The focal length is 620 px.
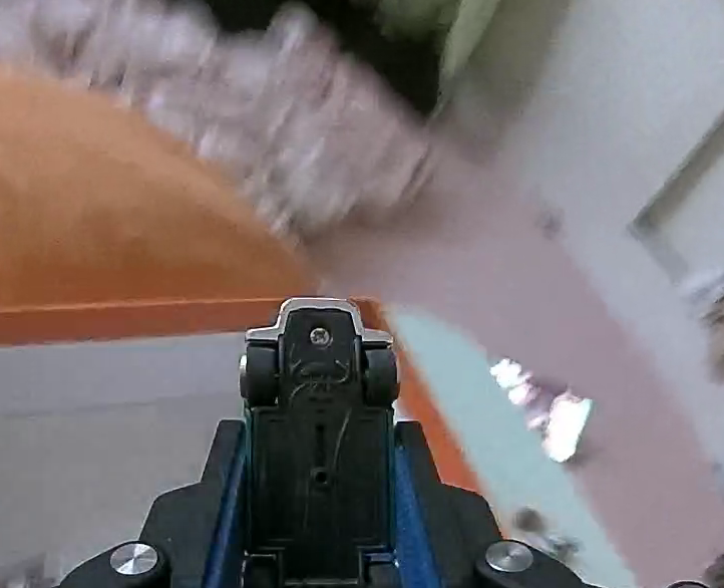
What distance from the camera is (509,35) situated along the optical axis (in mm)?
1096

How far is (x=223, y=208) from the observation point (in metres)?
0.333

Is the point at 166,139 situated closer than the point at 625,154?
Yes

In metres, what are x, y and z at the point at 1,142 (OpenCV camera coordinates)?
(-0.178, -0.075, 0.262)

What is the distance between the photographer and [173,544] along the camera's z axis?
8.0 cm

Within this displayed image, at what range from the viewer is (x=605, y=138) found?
0.984 metres

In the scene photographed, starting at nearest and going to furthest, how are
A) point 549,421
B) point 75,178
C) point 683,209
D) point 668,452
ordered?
1. point 75,178
2. point 549,421
3. point 668,452
4. point 683,209

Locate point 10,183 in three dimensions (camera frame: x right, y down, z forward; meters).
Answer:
(-0.166, -0.053, 0.255)

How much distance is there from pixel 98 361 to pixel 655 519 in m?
0.685

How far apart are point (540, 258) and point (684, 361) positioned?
293mm

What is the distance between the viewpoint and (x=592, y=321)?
891 mm

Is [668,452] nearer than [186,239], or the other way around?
[186,239]

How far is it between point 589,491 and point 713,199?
0.529 m

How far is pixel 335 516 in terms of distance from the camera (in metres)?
0.108

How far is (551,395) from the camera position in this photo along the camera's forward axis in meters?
0.643

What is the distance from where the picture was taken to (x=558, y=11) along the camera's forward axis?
3.295 feet

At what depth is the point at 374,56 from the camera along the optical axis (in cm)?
99.5

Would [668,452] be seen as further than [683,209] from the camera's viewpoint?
No

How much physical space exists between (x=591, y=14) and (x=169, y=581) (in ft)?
3.656

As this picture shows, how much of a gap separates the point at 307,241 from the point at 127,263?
1.421 feet

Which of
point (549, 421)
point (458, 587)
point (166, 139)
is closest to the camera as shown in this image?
point (458, 587)

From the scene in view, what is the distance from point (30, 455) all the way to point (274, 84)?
59.8 centimetres

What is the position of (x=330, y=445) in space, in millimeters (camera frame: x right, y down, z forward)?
(-6, 28, 111)
